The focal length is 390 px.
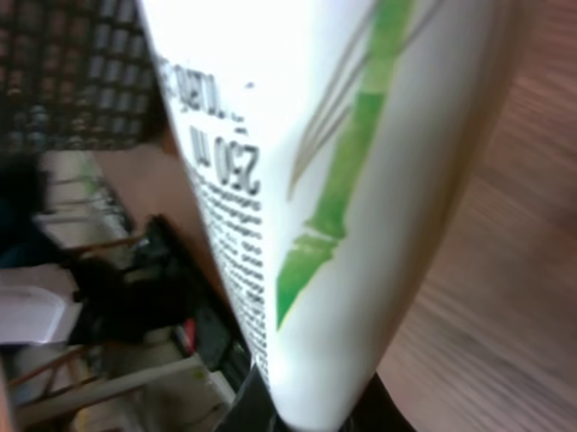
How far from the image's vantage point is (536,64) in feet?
0.836

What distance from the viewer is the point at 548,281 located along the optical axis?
0.250 meters

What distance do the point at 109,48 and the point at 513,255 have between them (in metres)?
0.491

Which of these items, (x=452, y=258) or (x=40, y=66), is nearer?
(x=452, y=258)

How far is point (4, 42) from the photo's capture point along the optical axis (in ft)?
1.355

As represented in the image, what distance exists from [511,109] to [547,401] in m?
0.202

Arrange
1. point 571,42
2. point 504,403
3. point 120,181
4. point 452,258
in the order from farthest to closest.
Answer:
point 120,181
point 452,258
point 571,42
point 504,403

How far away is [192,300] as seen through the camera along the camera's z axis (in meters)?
0.505

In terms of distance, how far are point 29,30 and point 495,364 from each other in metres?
0.538

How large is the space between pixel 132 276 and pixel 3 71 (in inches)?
10.10

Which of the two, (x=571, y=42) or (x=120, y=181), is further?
(x=120, y=181)

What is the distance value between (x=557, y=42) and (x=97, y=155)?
772mm

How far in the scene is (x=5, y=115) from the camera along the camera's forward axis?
0.454 metres

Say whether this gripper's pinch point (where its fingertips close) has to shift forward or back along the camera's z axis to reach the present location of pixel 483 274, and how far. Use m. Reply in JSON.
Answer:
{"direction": "forward", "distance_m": 0.185}

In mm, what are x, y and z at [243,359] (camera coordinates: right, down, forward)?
(-51, 165, 452)

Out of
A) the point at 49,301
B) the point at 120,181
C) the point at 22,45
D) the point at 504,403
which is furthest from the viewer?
the point at 120,181

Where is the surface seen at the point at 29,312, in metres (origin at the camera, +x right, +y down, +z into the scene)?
(-0.237, 0.089, 0.370)

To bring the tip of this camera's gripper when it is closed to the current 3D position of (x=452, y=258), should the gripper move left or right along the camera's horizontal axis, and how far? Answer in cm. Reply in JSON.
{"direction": "right", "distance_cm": 12.2}

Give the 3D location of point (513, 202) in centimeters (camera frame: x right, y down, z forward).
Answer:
(16.0, -1.0, 26.6)

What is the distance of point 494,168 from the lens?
0.275 metres

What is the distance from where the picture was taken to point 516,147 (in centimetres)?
26.4

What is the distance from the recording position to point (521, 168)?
26.2 centimetres

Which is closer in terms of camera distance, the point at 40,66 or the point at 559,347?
the point at 559,347

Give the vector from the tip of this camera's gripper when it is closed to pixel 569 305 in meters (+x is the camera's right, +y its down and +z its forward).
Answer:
(0.178, 0.024, 0.147)

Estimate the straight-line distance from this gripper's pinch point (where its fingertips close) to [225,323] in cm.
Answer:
39.3

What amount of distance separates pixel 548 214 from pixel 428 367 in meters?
0.151

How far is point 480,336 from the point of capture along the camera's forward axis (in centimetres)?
28.1
